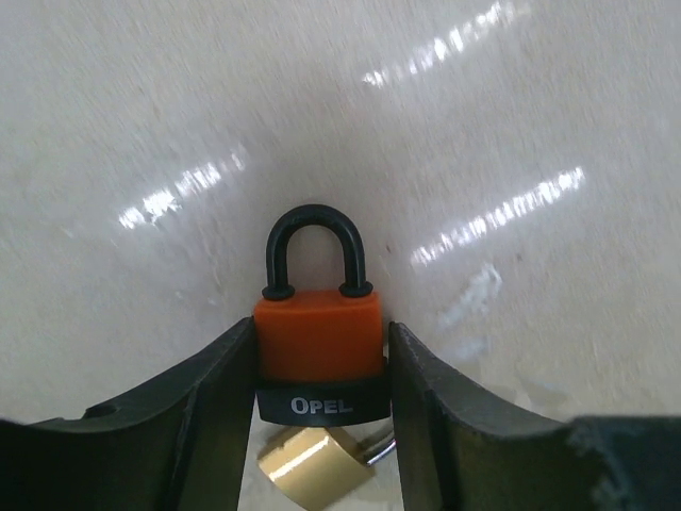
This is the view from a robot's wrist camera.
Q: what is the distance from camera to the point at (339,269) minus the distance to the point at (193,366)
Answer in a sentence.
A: The gap is 5.0 cm.
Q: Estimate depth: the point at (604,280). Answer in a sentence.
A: Its depth is about 15.1 cm.
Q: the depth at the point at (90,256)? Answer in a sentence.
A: The point at (90,256) sits about 14.3 cm away.
